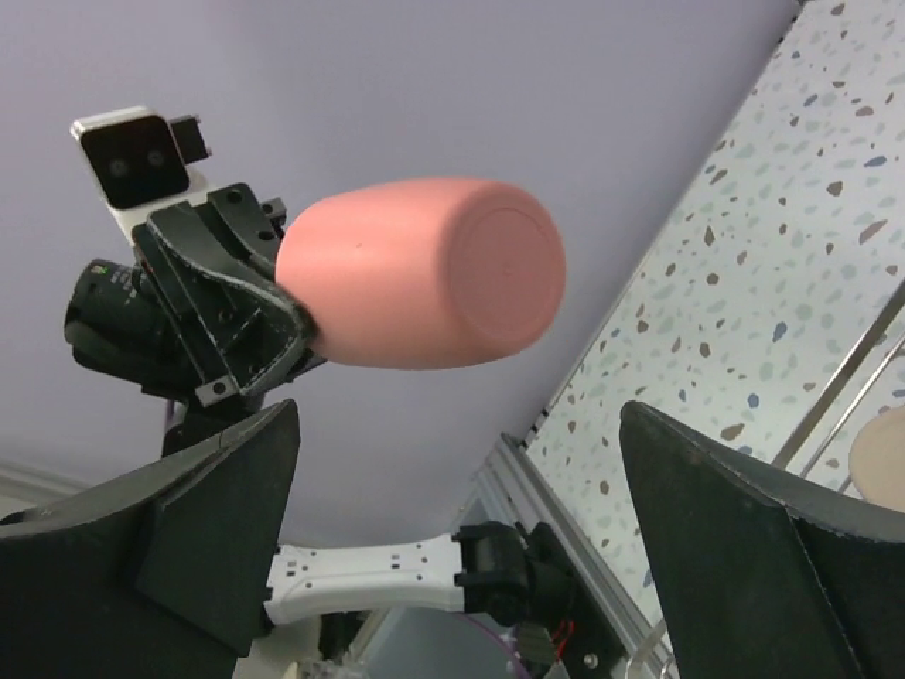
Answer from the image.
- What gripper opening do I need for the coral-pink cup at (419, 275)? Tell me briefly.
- Probably around 2.4 inches.
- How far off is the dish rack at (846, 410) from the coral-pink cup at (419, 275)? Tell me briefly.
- Around 17.6 inches, point to point.
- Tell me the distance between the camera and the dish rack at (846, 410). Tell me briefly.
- Roughly 17.9 inches.
